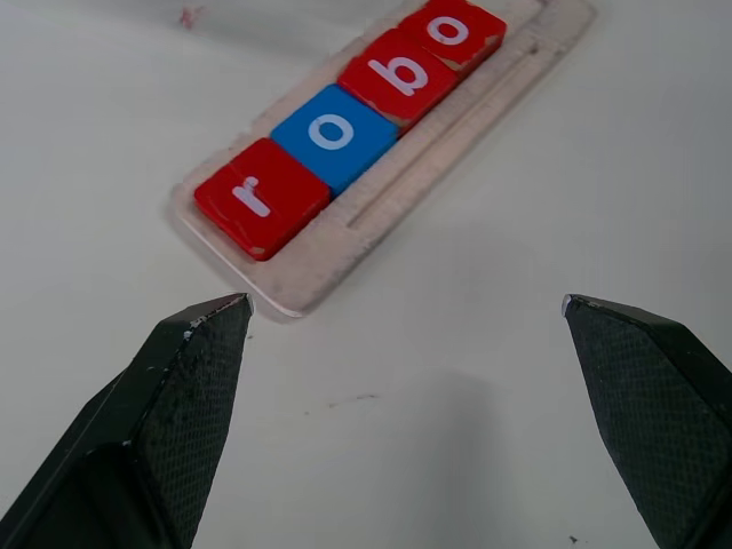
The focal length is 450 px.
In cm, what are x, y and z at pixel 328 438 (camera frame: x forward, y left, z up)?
(11.6, 0.9, -4.2)

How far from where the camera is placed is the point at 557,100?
0.160 m

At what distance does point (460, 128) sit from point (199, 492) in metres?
0.133

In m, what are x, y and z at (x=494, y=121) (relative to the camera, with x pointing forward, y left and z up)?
(0.155, -0.044, 0.053)

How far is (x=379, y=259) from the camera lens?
0.447 feet

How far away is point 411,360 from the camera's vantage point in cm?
12.6

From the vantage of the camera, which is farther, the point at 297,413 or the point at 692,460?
the point at 297,413

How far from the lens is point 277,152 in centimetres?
14.1

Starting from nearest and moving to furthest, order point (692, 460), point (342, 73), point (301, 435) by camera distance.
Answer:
point (692, 460), point (301, 435), point (342, 73)

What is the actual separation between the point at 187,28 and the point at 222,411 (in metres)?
0.145

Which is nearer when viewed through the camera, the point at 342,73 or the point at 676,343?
the point at 676,343

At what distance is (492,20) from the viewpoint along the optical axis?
16.6 cm

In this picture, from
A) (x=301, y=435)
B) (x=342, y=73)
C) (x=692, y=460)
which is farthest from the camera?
(x=342, y=73)

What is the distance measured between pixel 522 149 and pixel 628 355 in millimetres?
94

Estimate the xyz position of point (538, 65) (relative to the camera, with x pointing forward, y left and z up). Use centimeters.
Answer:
(16.5, -6.3, 7.7)

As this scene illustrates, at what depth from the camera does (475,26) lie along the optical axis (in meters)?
0.165

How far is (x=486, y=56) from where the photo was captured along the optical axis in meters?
0.165

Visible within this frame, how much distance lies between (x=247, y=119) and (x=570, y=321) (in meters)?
0.115

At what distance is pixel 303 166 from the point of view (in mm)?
141

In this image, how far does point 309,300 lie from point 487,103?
3.68 inches

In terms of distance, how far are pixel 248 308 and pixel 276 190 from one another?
0.162 feet

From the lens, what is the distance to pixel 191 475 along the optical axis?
0.070m

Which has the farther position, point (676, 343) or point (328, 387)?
point (328, 387)
